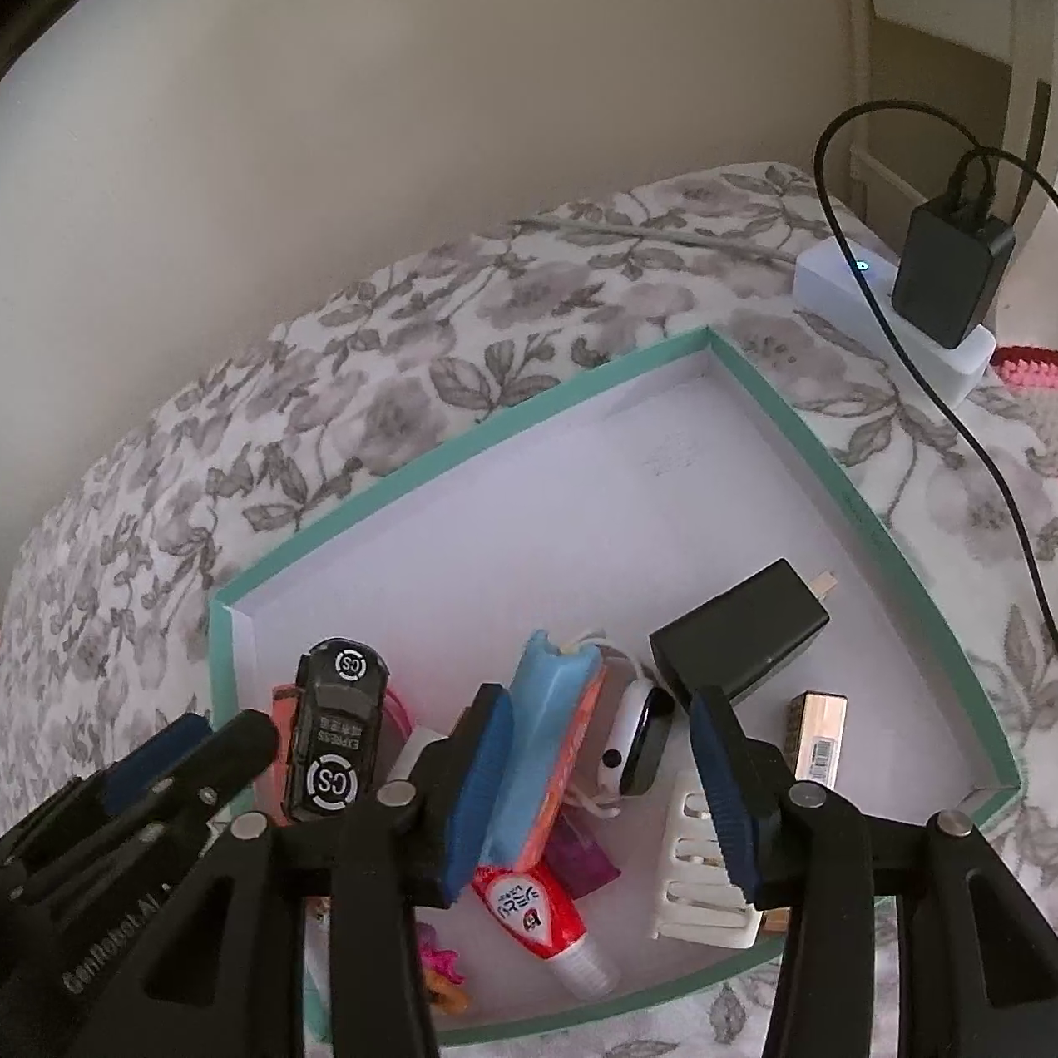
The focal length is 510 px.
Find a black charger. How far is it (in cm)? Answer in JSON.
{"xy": [741, 635], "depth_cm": 14.5}
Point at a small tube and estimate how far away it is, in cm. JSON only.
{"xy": [537, 901], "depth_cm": 14.4}
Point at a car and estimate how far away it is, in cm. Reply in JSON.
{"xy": [338, 734], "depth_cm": 14.7}
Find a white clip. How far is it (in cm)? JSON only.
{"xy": [708, 867], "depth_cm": 11.6}
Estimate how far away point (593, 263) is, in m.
0.299
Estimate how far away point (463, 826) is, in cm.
7.5
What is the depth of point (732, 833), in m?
0.075
